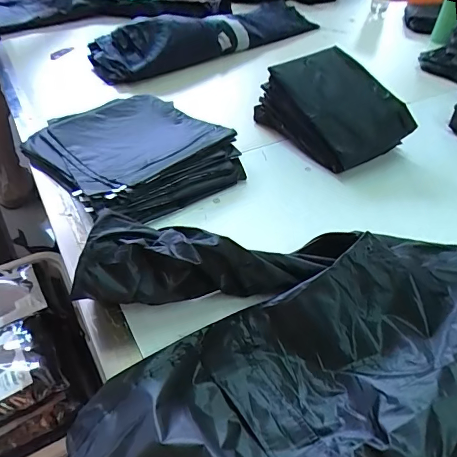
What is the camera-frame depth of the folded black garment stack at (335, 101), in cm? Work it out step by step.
Opposite edges: (271, 66), (386, 152)
Actual size across the view ~ 32.2 cm
Apparent size = sqrt((386 - 271)**2 + (152 - 66)**2) = 144 px
Focal length ~ 390 px
Distance = focal length * actual size / apparent size = 390 * 32.2 / 144 = 87.2 cm
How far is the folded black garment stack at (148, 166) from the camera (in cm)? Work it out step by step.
Opposite edges: (61, 187), (235, 130)
Actual size across the view ~ 37.9 cm
Apparent size = sqrt((235 - 61)**2 + (187 - 130)**2) = 183 px
Distance = focal length * actual size / apparent size = 390 * 37.9 / 183 = 80.8 cm
